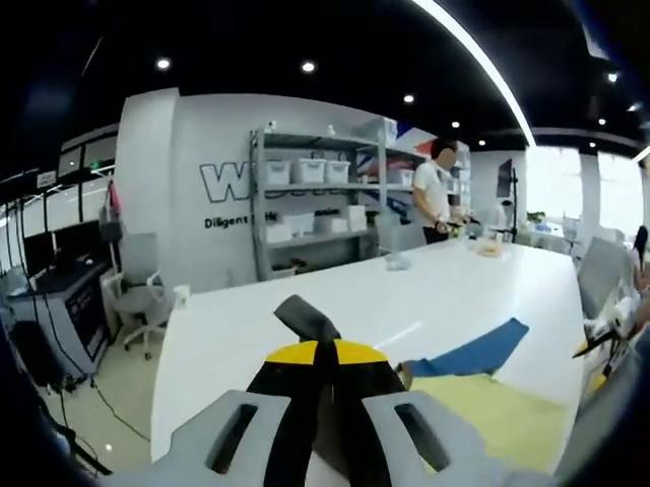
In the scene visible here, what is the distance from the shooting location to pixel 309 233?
8.137 ft

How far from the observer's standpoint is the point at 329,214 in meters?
2.98

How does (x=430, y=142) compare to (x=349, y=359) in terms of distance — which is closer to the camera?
(x=349, y=359)

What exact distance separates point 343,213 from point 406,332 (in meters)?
2.21

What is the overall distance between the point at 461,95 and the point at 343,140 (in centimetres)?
252.3

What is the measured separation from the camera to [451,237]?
175.1cm

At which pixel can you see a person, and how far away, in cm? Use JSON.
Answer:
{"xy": [431, 193], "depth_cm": 156.8}

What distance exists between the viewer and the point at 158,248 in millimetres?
1714

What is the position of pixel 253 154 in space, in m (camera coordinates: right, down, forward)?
(-0.890, -1.037, 2.274)

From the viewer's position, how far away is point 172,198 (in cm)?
189.8

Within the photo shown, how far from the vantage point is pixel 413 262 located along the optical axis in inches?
45.21

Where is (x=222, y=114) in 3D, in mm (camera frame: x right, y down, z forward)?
(-1285, -1559, 2036)

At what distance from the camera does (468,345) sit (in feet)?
1.40

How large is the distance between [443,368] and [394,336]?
0.18 metres

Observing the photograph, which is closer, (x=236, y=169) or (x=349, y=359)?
(x=349, y=359)

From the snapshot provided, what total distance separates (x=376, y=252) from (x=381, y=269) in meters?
2.09

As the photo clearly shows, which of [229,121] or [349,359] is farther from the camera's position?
[229,121]

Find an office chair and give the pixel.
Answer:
(138,299)

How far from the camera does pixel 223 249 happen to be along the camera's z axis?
2.32m
